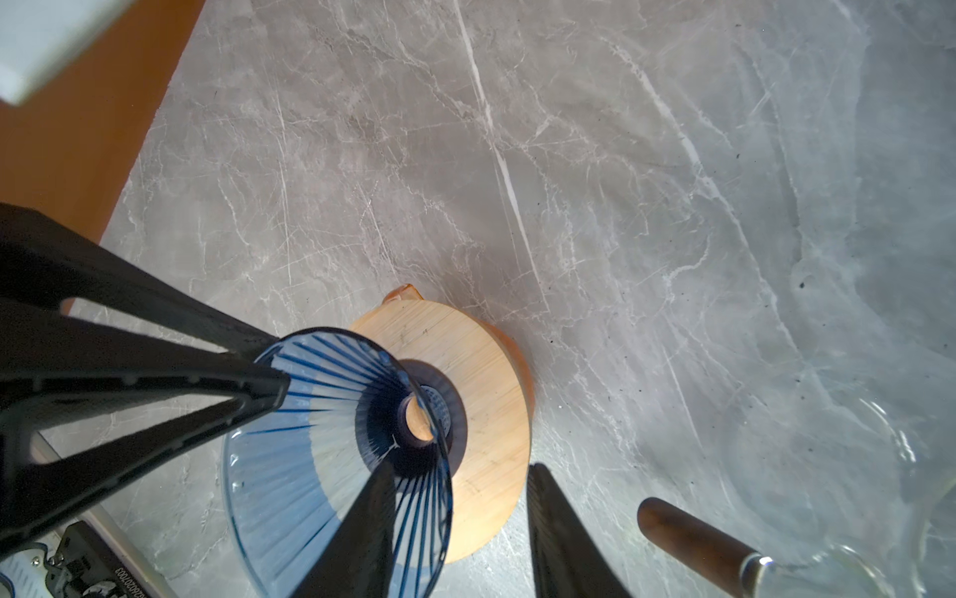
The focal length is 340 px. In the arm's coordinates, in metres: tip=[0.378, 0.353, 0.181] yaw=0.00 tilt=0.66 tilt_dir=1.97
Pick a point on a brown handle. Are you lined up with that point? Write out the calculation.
Brown handle: pixel (722, 559)
Going straight down, the gripper lands at: (502, 424)
Offset right in the picture: about 0.091 m
Offset up in the picture: about -0.053 m
Picture right, in the arm's axes = (cos(yaw), sin(yaw)) = (cos(0.00), sin(0.00)) = (1.000, 0.000)
Picture up, in the arm's axes = (-sin(yaw), cos(yaw)) = (0.000, 1.000)
Move = offset right * picture right + offset up * picture up = 0.091 * (1.000, 0.000) + (-0.053) * (0.000, 1.000) = (0.091, -0.053) m
New position = tip + move = (0.378, 0.353) + (0.091, -0.053) = (0.469, 0.300) m
Length of the move = sqrt(0.091^2 + (-0.053)^2) = 0.105 m
Lined up (within 0.02 m)? 0.105 >= 0.02, so no
